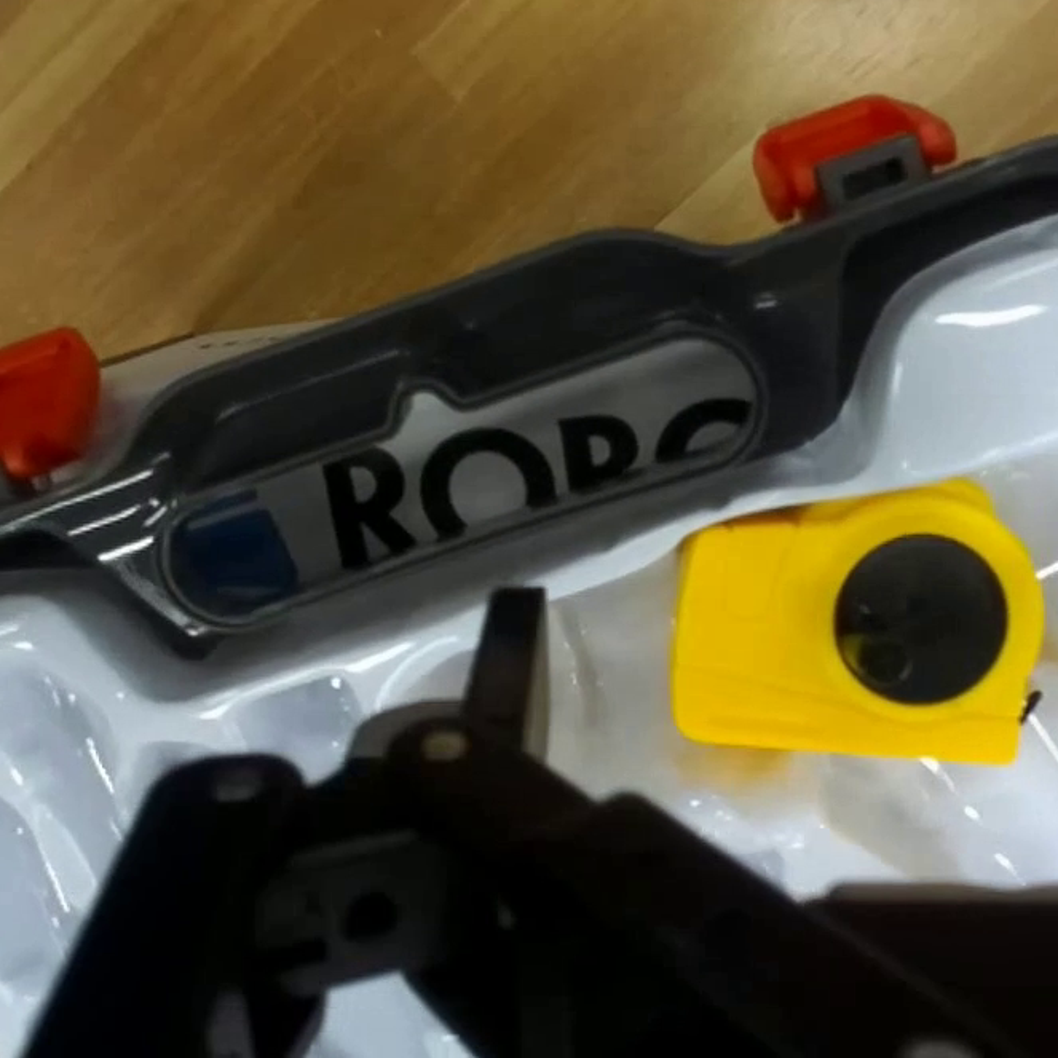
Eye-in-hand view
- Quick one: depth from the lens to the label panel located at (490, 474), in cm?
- Approx. 24.5cm.
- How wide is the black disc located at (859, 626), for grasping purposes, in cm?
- Approx. 3.1cm.
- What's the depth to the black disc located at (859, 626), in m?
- Approx. 0.209m.
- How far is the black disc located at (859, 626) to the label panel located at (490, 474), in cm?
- Approx. 8.4cm.
